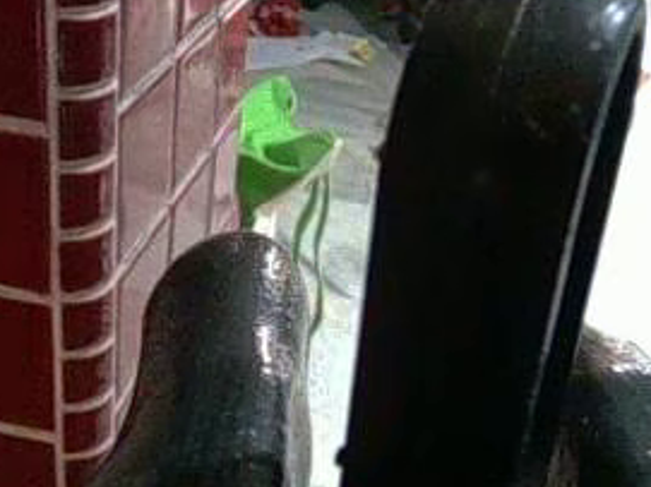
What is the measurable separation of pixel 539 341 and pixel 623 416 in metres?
0.014

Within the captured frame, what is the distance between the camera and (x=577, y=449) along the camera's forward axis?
6.8 centimetres

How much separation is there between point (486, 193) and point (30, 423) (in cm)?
25.3

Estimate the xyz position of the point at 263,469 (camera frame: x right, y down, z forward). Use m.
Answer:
(-0.004, 0.015, 0.065)

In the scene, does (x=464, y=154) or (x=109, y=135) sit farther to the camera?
(x=109, y=135)

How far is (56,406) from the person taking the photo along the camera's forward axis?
0.283 m

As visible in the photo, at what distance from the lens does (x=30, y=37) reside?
22.8cm

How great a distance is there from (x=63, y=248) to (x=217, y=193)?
0.148 meters

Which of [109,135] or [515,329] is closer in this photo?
[515,329]

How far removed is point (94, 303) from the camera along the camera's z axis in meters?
0.272

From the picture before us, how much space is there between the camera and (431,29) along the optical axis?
0.207 feet

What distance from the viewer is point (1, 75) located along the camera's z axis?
0.231m

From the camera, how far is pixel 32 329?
268mm

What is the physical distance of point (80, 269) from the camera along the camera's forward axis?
0.864 feet

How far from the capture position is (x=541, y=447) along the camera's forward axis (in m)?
0.063

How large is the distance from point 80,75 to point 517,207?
0.196 metres

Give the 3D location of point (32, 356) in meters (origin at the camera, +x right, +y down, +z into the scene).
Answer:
(-0.082, 0.032, 0.273)

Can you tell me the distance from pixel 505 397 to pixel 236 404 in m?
0.020

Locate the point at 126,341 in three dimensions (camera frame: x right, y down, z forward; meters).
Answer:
(-0.061, 0.031, 0.301)

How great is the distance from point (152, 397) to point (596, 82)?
3.8 centimetres
